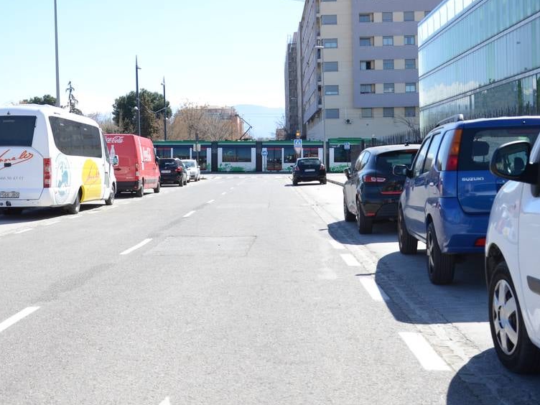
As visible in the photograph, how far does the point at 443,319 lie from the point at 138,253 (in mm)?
6184

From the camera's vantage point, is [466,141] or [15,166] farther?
[15,166]

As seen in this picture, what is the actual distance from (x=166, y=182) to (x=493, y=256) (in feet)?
134

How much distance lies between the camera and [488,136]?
8.66 m

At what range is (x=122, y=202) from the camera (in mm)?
28897

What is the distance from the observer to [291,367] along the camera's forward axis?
216 inches

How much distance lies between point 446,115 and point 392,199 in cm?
4372

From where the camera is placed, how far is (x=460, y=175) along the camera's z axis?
855 centimetres

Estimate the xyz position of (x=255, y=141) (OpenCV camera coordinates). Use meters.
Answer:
(-1.20, -5.20, 66.79)

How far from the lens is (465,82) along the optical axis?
5253 cm

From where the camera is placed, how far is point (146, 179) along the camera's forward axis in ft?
112

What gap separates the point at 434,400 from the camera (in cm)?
479

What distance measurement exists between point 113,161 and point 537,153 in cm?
2333

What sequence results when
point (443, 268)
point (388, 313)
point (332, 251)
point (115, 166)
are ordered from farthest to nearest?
point (115, 166) > point (332, 251) > point (443, 268) > point (388, 313)

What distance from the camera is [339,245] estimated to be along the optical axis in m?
13.3

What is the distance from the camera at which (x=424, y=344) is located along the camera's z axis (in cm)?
620

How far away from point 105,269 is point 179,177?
35412mm

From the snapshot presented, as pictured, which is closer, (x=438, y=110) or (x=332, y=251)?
(x=332, y=251)

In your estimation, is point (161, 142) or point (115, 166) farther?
point (161, 142)

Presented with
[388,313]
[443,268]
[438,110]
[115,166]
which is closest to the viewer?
[388,313]

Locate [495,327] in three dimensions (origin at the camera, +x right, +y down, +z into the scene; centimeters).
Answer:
(154, 86, 559)

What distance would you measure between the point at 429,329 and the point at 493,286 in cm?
127

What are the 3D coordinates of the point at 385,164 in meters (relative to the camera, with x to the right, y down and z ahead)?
(2.10, -0.70, 14.61)
